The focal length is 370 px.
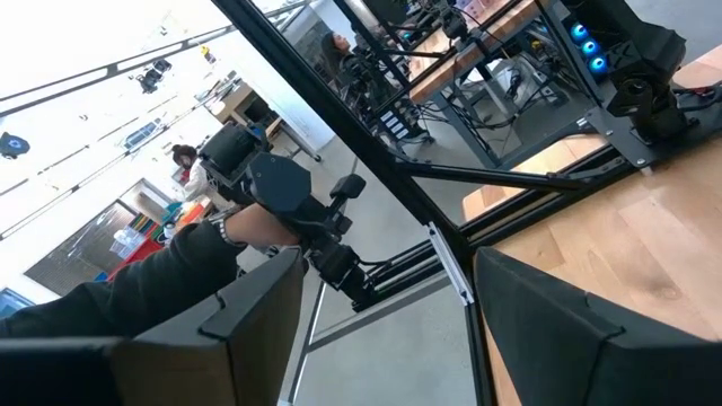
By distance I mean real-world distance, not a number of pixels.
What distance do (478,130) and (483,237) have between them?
77.48 inches

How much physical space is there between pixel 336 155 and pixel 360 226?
1.98m

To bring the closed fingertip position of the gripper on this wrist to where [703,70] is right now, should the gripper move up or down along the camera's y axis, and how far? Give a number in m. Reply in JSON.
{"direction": "up", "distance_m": 0.230}

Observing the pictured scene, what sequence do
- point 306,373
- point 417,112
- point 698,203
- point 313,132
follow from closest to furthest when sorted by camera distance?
point 698,203, point 417,112, point 306,373, point 313,132

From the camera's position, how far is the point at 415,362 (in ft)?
5.58

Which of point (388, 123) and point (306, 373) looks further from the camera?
point (306, 373)

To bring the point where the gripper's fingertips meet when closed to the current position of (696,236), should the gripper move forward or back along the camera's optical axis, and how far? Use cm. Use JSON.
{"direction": "forward", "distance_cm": 31.9}

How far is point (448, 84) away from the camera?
68.92 inches

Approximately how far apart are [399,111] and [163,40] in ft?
11.73

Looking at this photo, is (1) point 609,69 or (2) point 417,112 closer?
(1) point 609,69

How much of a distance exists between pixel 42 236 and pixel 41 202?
0.37 meters

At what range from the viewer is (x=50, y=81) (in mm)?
3057

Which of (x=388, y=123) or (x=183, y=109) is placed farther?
(x=183, y=109)

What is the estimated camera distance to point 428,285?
28.55 inches

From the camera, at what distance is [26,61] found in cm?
299.8

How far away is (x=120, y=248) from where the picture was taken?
3520 millimetres

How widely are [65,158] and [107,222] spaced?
0.85 m

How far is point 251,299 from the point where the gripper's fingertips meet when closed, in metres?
0.05

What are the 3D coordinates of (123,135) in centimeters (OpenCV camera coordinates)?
(-295.9, -81.3, 457.1)

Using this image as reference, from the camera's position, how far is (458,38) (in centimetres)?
178.7

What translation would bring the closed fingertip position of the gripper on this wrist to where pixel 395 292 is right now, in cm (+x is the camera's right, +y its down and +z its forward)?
(6.6, 17.3, 65.2)

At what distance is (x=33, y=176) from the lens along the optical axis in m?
3.91

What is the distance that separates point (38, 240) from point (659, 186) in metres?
5.04

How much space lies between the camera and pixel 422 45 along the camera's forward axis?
91.46 inches

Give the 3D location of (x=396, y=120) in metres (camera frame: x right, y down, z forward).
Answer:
(0.203, -0.433, 1.972)

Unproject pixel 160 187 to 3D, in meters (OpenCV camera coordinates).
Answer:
(-2.570, -0.166, 4.731)

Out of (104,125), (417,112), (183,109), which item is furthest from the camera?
(183,109)
